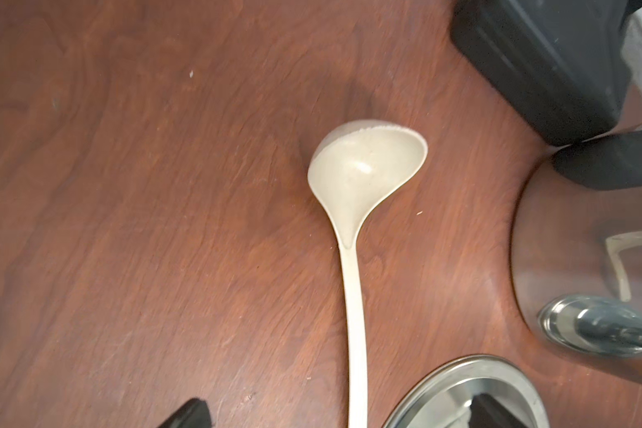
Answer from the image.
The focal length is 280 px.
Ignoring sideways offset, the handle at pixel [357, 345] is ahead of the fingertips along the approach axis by 10.5 cm.
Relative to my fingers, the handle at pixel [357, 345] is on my right.
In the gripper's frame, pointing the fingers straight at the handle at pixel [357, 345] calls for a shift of 1.3 cm to the right and 8.0 cm down.
